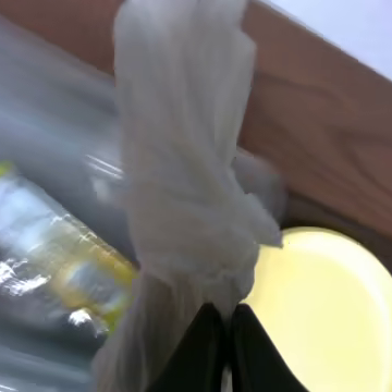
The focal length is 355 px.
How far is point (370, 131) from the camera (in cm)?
36.2
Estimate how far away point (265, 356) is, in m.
0.064
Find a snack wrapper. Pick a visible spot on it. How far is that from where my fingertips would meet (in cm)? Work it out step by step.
Where the fingertips would meet: at (217, 322), depth ≈ 9.5 cm
Snack wrapper: at (34, 256), depth ≈ 20.5 cm
Ahead = object depth − fingertip depth = 20.5 − 9.5 = 11.0 cm
Right of the fingertips ≈ -10.8 cm
Down from the fingertips ≈ 0.1 cm
Straight-line distance = √(ahead² + right² + down²) = √(11.0² + (-10.8)² + 0.1²) = 15.4 cm
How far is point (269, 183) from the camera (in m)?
0.303
